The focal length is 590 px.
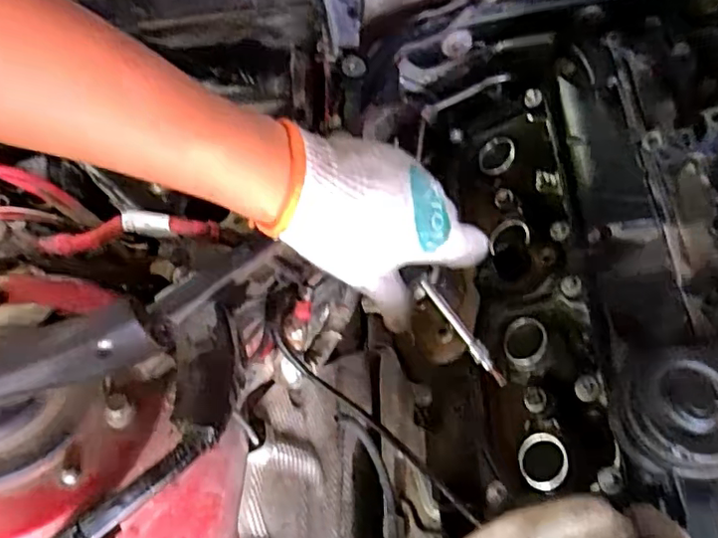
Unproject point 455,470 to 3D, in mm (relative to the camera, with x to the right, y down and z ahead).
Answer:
(79, 164, 466)

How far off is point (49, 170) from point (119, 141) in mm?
209

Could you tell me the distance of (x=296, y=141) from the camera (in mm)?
342

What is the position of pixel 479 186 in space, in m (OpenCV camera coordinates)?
(0.111, -0.074, 0.541)

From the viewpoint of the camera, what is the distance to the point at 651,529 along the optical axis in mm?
278

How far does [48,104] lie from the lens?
291mm

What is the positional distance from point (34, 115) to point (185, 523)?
280mm

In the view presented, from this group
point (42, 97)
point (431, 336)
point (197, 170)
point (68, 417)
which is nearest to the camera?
point (42, 97)

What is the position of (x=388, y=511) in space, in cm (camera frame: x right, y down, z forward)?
(2.5, 20.3, 48.1)

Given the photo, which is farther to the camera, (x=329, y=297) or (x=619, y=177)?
(x=329, y=297)

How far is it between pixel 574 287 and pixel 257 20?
378 millimetres

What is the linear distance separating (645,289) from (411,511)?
0.263m

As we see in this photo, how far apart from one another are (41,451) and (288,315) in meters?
0.170

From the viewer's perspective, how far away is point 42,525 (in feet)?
1.091

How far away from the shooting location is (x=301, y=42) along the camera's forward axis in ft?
1.928

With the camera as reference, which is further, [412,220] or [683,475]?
[412,220]

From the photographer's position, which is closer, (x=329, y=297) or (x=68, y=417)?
(x=68, y=417)

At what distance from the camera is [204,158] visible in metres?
0.319

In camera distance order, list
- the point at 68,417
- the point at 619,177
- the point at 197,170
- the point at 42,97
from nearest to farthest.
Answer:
1. the point at 42,97
2. the point at 197,170
3. the point at 68,417
4. the point at 619,177

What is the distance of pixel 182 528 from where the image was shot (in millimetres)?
410

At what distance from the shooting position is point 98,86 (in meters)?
0.294

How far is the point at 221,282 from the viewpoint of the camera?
0.389 meters

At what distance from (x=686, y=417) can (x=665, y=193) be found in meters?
0.189
